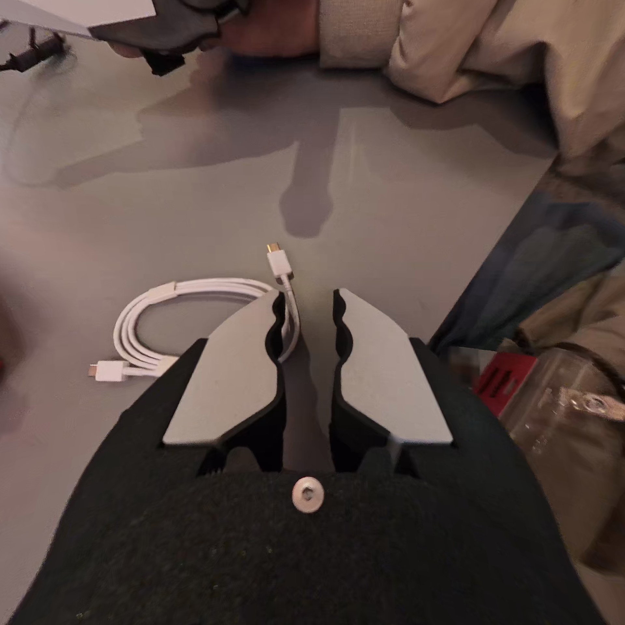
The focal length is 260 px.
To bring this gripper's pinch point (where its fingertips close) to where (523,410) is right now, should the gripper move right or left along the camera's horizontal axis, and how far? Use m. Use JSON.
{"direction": "right", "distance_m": 0.132}

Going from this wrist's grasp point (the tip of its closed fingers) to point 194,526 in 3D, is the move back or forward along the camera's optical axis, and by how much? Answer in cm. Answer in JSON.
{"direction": "back", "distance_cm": 9.8}

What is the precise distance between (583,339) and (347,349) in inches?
6.81

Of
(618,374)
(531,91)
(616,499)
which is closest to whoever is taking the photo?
(616,499)

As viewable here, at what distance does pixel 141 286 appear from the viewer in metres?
0.184

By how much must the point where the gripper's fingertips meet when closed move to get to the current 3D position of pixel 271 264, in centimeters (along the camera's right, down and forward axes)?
(-2.6, -2.2, 3.1)

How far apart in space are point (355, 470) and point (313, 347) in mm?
71

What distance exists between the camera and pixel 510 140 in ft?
0.623

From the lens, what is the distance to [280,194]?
0.194 metres

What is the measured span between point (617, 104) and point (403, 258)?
0.157 m

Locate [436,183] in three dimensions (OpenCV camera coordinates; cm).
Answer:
(8.8, -9.2, 18.6)

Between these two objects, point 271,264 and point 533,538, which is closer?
point 533,538

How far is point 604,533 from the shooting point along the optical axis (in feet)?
0.397

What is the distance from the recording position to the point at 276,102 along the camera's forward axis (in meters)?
0.218

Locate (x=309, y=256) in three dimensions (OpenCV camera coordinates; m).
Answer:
(-0.002, -0.038, 0.179)

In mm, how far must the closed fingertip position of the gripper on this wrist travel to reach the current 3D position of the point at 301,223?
69

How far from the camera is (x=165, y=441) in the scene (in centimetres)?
6.2

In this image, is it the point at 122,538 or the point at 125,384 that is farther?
the point at 125,384

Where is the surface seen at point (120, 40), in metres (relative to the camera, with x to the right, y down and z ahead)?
(-0.112, -0.158, 0.153)

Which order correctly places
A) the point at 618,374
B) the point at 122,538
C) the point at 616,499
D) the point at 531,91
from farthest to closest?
the point at 531,91 → the point at 618,374 → the point at 616,499 → the point at 122,538

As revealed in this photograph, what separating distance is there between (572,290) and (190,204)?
0.298 metres

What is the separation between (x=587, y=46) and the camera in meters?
0.147

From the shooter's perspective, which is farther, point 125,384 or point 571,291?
point 571,291

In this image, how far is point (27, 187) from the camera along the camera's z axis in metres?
0.216

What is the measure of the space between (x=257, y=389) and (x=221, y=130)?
0.754ft

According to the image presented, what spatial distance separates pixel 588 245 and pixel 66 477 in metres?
0.413

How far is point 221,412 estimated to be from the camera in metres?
0.068
